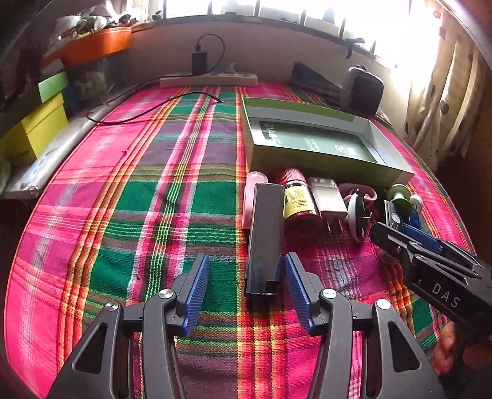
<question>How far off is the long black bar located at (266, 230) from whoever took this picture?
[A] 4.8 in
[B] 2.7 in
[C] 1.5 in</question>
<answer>A</answer>
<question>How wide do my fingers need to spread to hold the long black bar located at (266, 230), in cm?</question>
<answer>2.2 cm</answer>
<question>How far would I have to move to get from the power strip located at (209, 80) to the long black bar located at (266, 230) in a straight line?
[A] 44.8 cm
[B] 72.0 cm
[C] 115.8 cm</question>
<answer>A</answer>
